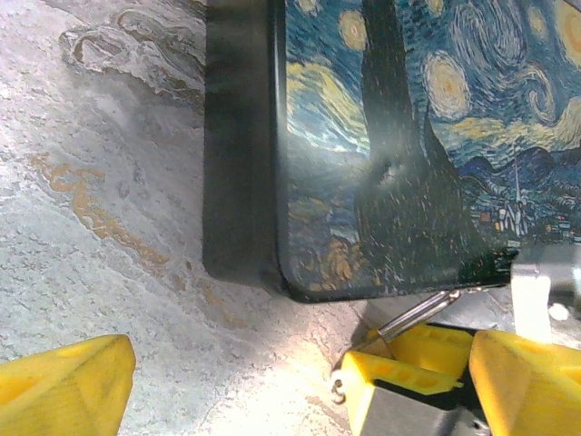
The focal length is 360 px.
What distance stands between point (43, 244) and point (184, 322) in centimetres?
7.1

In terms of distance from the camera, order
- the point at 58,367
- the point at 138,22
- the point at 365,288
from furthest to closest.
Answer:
the point at 138,22, the point at 365,288, the point at 58,367

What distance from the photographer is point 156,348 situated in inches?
6.59

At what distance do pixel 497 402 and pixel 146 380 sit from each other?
0.14 meters

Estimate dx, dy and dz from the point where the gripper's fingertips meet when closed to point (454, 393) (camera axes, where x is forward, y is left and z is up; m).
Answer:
(0.051, -0.066, -0.037)

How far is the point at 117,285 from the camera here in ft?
0.53

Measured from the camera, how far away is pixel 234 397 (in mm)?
185

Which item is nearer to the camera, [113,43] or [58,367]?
[58,367]

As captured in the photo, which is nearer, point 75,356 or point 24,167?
point 75,356

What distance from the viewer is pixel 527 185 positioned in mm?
179

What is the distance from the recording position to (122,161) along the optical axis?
16.7 centimetres

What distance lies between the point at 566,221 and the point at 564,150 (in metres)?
0.04

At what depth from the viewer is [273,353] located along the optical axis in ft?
0.65

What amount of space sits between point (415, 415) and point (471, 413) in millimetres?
21

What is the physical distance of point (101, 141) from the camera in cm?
16.3

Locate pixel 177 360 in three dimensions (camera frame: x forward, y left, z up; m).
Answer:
(0.172, 0.054, -0.069)

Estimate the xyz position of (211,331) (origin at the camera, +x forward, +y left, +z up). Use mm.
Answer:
(181, 39, -58)

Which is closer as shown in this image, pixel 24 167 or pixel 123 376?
pixel 123 376

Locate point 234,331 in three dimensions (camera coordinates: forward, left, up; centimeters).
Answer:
(18.8, 2.8, -6.0)

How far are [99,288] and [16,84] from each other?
0.09 metres

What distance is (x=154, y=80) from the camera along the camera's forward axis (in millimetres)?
176

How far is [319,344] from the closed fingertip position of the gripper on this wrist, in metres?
0.13

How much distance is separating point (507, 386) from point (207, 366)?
0.457 feet

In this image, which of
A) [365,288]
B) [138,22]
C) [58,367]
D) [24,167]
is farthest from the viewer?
[138,22]

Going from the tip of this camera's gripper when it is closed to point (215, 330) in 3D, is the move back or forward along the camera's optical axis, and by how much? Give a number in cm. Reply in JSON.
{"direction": "forward", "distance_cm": 8.9}

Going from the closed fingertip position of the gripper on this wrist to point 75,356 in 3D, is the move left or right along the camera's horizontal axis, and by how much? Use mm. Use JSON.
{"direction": "left", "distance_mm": 49}

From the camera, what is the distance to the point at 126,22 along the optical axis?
171mm
